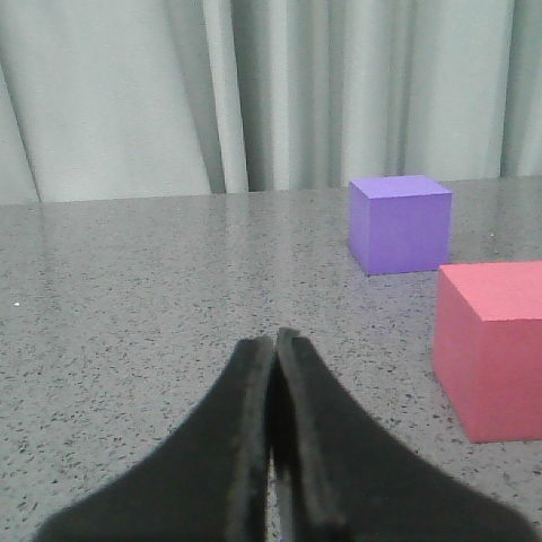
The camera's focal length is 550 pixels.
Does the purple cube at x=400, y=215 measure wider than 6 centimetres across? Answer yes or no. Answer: Yes
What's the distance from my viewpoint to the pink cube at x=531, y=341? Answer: 22.2 centimetres
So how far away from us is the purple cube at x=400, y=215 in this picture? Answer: 39.7 centimetres
